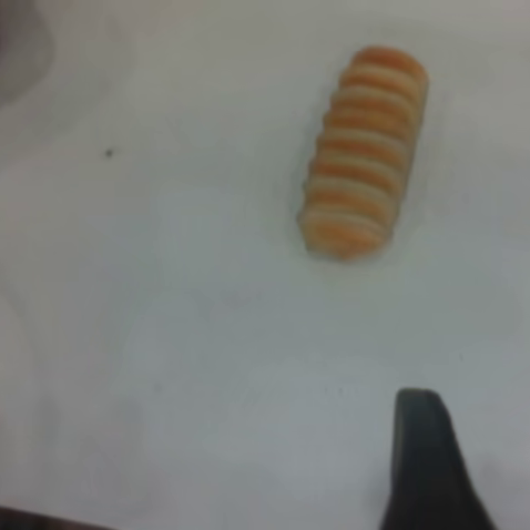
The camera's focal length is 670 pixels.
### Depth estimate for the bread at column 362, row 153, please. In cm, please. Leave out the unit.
42

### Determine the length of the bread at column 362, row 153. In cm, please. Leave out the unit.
14

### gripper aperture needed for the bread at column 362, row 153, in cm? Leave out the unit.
6

